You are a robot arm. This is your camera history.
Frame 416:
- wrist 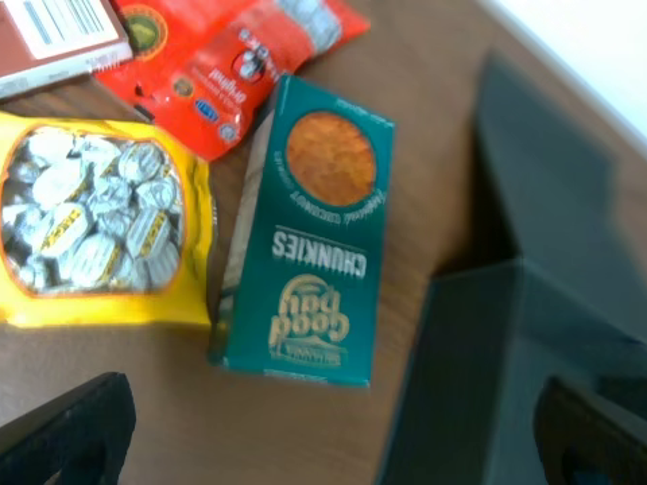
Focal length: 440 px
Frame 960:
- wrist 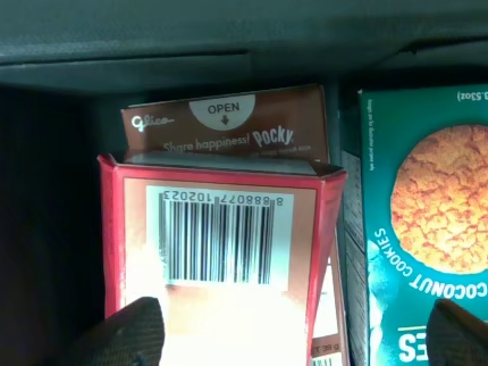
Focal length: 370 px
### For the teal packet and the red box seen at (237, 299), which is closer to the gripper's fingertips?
red box

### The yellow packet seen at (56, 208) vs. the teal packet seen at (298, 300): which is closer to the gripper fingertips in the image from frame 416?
teal packet

